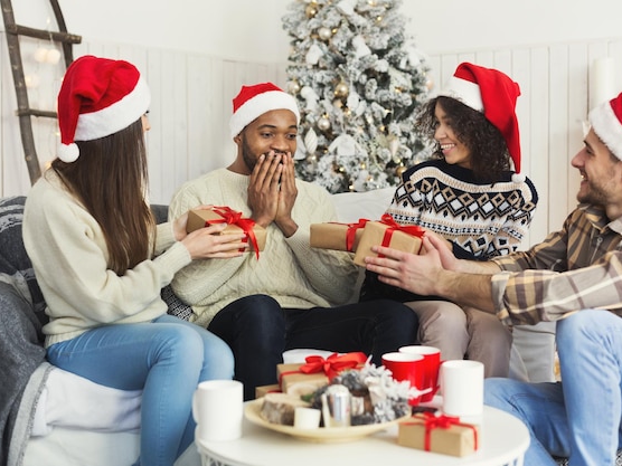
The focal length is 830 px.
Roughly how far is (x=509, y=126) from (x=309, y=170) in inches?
58.0

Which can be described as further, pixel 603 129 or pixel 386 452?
pixel 603 129

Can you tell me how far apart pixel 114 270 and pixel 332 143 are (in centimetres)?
200

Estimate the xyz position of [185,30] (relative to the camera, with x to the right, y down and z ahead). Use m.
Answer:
(-0.68, -1.10, 4.51)

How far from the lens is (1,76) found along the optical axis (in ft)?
12.3

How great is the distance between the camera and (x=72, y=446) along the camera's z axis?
6.71 feet

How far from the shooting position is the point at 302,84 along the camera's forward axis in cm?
401

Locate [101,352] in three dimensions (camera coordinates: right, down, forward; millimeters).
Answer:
(-504, 288, 1998)

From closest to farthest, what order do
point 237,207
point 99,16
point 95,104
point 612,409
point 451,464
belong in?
point 451,464, point 612,409, point 95,104, point 237,207, point 99,16

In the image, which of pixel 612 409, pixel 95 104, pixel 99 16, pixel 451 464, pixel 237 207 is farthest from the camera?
pixel 99 16

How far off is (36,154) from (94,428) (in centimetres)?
195

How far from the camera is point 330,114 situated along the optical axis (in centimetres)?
398

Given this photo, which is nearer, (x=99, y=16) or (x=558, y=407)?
(x=558, y=407)

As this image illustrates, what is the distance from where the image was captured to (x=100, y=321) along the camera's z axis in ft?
6.64

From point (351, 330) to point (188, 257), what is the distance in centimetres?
50

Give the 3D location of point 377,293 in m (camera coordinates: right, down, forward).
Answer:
(0.20, 0.18, 2.53)

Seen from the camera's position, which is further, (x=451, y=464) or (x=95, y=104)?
(x=95, y=104)

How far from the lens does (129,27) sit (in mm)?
4215

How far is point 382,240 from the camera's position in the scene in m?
2.23

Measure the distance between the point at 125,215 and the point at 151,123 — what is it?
232 centimetres

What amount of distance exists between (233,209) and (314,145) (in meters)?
1.46

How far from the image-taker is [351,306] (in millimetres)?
2366

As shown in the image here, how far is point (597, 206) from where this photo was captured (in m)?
2.06
